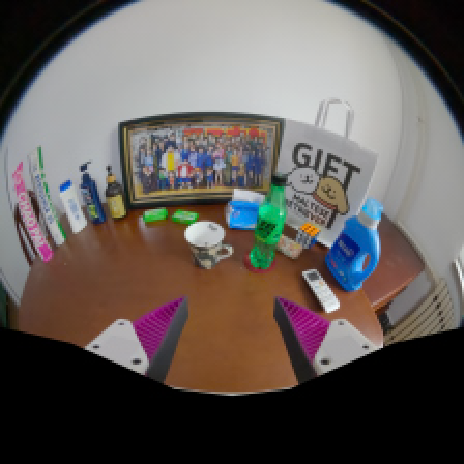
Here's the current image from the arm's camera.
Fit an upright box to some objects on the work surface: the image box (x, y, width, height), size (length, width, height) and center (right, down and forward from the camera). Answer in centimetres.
1. white remote control: [302, 269, 38, 44], [13.2, 5.0, 2.2], [22.4, 15.1, 40.4] cm
2. white patterned mug: [184, 222, 50, 47], [11.7, 9.3, 9.3], [-5.7, 3.9, 45.7] cm

